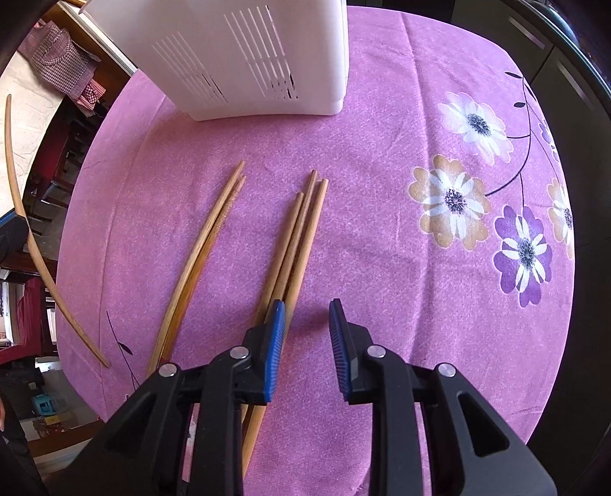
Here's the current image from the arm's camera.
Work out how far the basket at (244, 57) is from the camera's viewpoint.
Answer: The basket at (244, 57) lies at roughly 96 millimeters from the camera.
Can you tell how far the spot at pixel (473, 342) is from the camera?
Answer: The depth of the spot at pixel (473, 342) is 111 millimeters.
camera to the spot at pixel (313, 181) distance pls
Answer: In this image, the depth of the spot at pixel (313, 181) is roughly 139 millimeters.
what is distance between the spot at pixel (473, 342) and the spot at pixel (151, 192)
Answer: Between the spot at pixel (473, 342) and the spot at pixel (151, 192), the distance is 268 millimeters.
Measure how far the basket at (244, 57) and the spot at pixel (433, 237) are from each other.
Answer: The straight-line distance between the basket at (244, 57) and the spot at pixel (433, 237) is 153 millimeters.
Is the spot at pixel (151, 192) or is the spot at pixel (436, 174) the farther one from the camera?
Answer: Comparing how far the spot at pixel (151, 192) and the spot at pixel (436, 174) are from the camera, the farther is the spot at pixel (151, 192).
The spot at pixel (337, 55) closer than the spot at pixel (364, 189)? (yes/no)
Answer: Yes.
